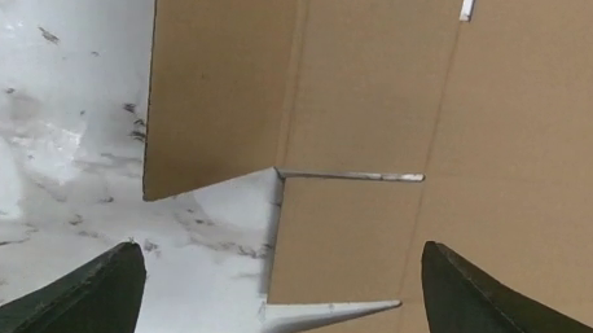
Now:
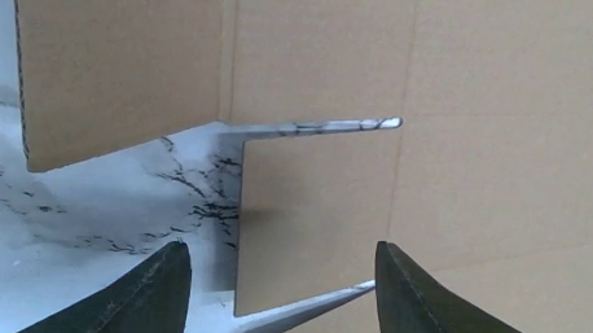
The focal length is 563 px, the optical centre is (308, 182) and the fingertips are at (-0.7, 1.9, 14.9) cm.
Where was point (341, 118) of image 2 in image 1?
[373, 171]
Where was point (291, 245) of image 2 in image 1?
[321, 261]
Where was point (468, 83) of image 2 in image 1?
[487, 150]
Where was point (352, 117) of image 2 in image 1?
[383, 171]
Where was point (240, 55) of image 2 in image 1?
[295, 120]
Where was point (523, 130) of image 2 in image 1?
[540, 191]
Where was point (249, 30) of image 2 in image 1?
[304, 103]
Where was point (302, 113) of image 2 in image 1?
[341, 165]
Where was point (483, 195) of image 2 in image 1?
[497, 241]
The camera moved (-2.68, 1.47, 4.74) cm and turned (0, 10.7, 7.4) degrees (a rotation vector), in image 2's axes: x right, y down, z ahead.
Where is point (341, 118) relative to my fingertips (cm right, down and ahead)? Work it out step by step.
Same point in image 1: (373, 171)
Lens distortion: small
With the camera's turn undone = (373, 171) rotated by (0, -10.7, -7.4) degrees = (266, 170)
Disparity in x = 266 - 341 = -75 px
Pixels from centre = 266 - 308 = -42 px
Depth = (focal length × move right - pixels from centre × move ahead) / disparity = (563 × (-2.68) - (-42) × 4.74) / (-75) = (-1508.84 - (-199.08)) / (-75) = -1309.76 / (-75) = 17.5 cm
Right of the camera = (x - centre x) × depth / focal length = (341 - 308) × 17.5 / 563 = 1.0 cm
Down from the camera = (y - centre y) × depth / focal length = (118 - 182) × 17.5 / 563 = -2.0 cm
From the fingertips = (right, down, depth) - fingertips = (1.0, -2.0, 17.5) - (-0.7, 1.9, 14.9) = (1.7, -3.9, 2.6) cm
Between the fingers? no
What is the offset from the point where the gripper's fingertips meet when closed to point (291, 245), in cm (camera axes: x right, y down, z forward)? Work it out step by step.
Same point in image 1: (321, 261)
Lens distortion: small
With the camera's turn undone = (321, 261) rotated by (0, -10.7, -7.4) degrees = (226, 266)
Disparity in x = 226 - 291 = -65 px
Pixels from centre = 226 - 308 = -82 px
Depth = (focal length × move right - pixels from centre × move ahead) / disparity = (563 × (-2.68) - (-82) × 4.74) / (-65) = (-1508.84 - (-388.68)) / (-65) = -1120.16 / (-65) = 17.2 cm
Right of the camera = (x - centre x) × depth / focal length = (291 - 308) × 17.2 / 563 = -0.5 cm
Down from the camera = (y - centre y) × depth / focal length = (245 - 182) × 17.2 / 563 = 1.9 cm
From the fingertips = (right, down, depth) - fingertips = (-0.5, 1.9, 17.2) - (-0.7, 1.9, 14.9) = (0.2, 0.0, 2.3) cm
Between the fingers? maybe
